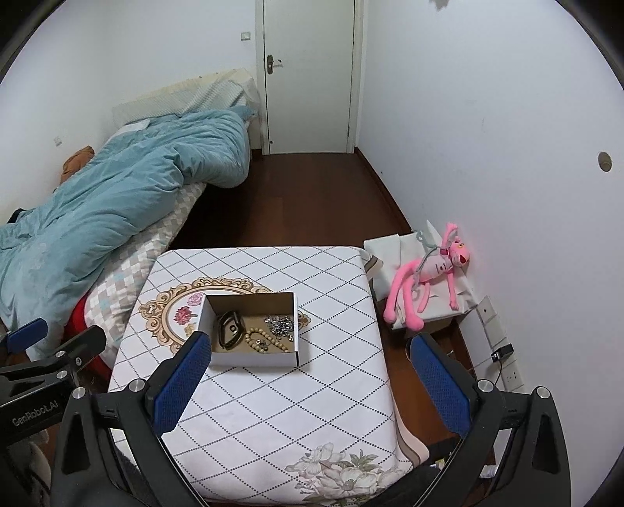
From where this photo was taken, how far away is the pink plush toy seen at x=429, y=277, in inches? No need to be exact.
33
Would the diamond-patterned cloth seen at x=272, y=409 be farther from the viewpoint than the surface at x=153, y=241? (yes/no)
No
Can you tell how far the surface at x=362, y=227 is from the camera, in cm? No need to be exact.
143
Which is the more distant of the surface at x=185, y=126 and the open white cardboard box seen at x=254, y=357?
surface at x=185, y=126
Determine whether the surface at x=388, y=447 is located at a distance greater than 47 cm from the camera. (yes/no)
No
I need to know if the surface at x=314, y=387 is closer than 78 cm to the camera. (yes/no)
Yes
